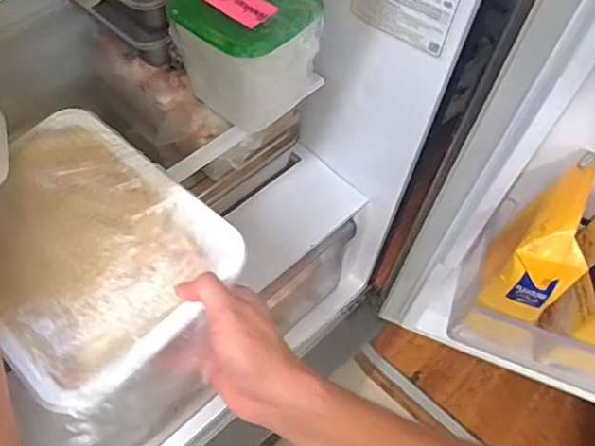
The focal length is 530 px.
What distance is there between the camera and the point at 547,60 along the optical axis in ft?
1.406

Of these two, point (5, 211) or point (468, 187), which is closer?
point (5, 211)

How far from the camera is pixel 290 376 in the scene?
367 mm

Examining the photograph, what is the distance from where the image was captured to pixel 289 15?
1.595 ft

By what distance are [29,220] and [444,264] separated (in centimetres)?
46.1

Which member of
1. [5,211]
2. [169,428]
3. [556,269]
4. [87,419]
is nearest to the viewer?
[87,419]

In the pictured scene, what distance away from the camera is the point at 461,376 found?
1367 millimetres

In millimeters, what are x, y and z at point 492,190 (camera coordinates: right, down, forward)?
(185, -32, 538)

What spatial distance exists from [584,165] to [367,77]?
0.732ft

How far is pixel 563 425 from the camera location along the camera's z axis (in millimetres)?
1363

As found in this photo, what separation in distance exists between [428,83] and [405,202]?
0.586 feet

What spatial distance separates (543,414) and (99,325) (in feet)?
4.179

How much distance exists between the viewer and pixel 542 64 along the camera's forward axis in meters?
0.433

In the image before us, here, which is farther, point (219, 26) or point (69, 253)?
point (219, 26)

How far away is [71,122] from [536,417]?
1306mm

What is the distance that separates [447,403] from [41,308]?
3.885ft

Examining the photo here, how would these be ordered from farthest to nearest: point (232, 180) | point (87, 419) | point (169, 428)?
point (169, 428) > point (232, 180) > point (87, 419)

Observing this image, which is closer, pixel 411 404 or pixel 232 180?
pixel 232 180

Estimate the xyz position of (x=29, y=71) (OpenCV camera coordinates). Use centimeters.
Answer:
(-36.5, -20.7, 67.9)

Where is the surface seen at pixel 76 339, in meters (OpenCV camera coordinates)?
(-0.169, 0.089, 0.385)

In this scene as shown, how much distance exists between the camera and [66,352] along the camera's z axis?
37.7cm

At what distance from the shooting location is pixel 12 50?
657 mm

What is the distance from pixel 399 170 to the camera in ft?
2.139
